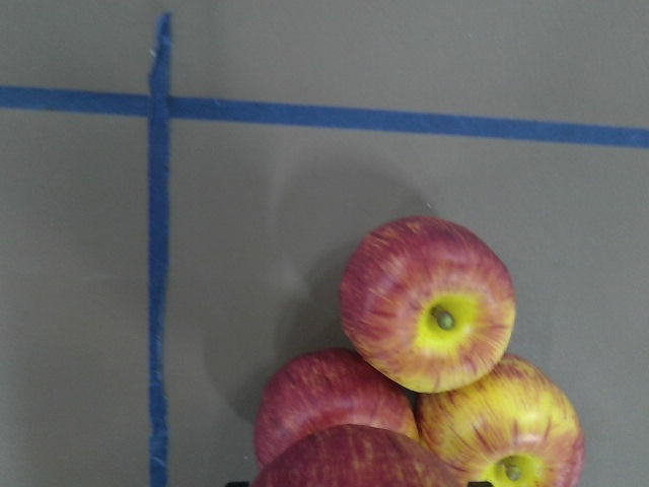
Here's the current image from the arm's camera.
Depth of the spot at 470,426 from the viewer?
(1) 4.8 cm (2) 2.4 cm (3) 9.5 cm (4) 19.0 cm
(4) 19.0 cm
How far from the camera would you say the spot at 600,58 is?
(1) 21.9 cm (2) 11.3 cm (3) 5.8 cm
(1) 21.9 cm
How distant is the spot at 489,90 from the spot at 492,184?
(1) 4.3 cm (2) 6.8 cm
(1) 4.3 cm
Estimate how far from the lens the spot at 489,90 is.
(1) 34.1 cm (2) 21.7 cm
(2) 21.7 cm
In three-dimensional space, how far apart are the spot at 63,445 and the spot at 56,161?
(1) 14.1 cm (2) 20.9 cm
(1) 14.1 cm
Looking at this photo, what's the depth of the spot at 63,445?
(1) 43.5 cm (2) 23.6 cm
(2) 23.6 cm
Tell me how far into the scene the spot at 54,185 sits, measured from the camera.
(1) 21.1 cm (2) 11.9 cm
(1) 21.1 cm
